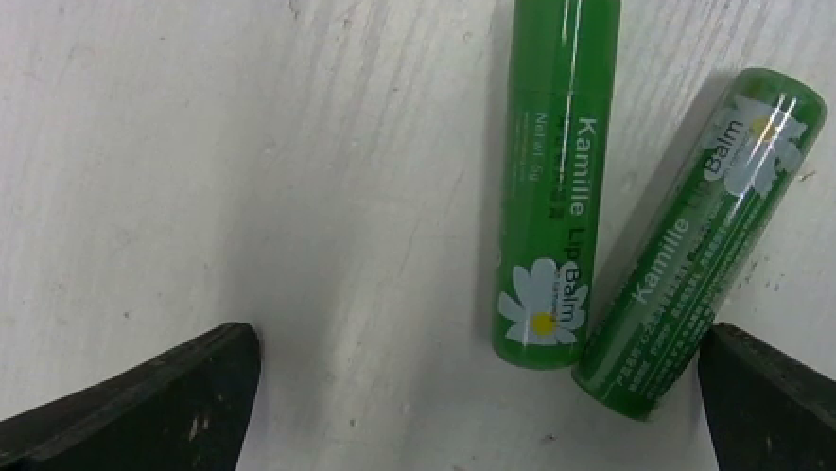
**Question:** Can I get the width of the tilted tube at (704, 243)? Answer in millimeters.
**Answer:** Roughly 17 mm.

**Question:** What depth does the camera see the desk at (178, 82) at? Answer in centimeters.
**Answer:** Roughly 13.9 cm.

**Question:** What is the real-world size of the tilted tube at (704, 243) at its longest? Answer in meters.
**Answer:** Roughly 0.068 m.

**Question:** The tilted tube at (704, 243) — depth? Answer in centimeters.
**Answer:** Roughly 13.2 cm.

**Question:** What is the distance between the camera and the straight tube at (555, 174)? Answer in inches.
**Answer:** Roughly 5.1 in.

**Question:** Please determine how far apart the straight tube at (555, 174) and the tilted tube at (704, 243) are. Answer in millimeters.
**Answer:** Roughly 30 mm.

